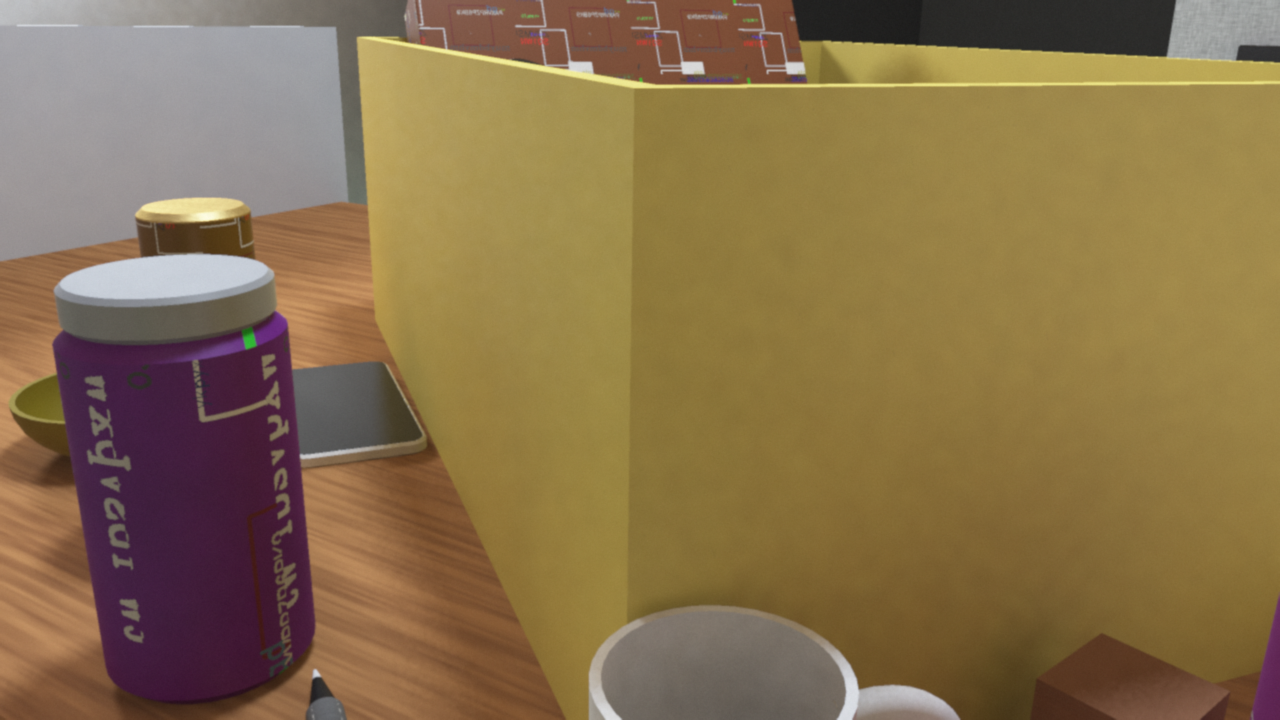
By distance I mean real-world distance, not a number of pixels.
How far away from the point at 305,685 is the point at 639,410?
0.198 metres

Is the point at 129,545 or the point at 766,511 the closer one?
the point at 766,511

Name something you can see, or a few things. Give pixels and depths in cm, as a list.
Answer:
- phone (353, 415): 62.2 cm

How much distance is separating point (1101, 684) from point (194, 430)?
0.967 feet

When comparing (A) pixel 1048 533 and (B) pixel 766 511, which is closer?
(B) pixel 766 511

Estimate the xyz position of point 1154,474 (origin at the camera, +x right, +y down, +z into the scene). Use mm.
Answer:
(172, 38, 349)

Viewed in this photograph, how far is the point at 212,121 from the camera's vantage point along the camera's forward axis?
3.931 feet

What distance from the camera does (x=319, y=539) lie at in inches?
19.37

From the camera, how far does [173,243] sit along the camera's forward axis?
0.618 m

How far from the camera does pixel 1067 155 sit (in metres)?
0.297

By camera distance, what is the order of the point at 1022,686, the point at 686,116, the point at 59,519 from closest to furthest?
the point at 686,116 → the point at 1022,686 → the point at 59,519

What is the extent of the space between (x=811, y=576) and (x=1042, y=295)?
0.108 meters

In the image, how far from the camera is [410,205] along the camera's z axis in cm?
60.4

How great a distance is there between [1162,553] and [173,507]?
0.336m

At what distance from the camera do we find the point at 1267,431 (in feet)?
1.190

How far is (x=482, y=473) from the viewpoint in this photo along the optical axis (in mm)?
473

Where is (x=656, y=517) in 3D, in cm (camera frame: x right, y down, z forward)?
(0.4, 4.3, 28.4)

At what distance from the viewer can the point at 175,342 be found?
333 mm
